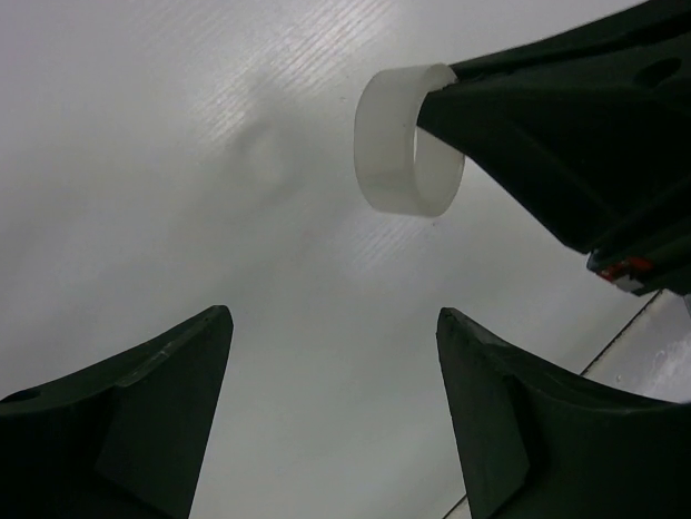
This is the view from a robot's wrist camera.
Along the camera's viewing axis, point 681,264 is 12 centimetres out.
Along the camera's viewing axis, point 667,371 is 52 centimetres out.
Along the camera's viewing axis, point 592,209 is 13 centimetres out.
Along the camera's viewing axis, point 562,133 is 12 centimetres out.
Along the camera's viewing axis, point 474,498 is 11 centimetres out.
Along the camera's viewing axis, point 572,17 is 35 centimetres out.
